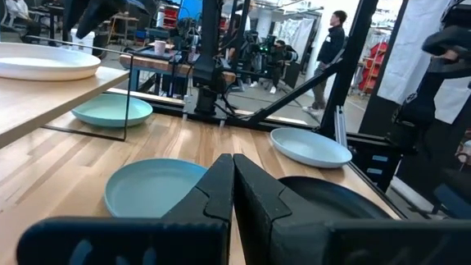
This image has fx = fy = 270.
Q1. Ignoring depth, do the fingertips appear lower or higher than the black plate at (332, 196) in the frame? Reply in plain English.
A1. The fingertips are higher in the frame.

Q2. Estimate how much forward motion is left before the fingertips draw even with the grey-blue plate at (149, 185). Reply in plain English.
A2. 26.3 centimetres more.

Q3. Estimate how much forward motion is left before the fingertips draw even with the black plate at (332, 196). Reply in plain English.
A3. 29.8 centimetres more.

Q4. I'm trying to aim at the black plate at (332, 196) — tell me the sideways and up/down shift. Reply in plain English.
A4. 20.4 centimetres to the right and 23.2 centimetres down, then it's aligned.

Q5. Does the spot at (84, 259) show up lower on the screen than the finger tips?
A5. Yes.

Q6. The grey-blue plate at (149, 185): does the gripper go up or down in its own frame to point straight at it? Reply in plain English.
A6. In the gripper's own frame, pointing straight at the grey-blue plate at (149, 185) requires the gripper to move down.

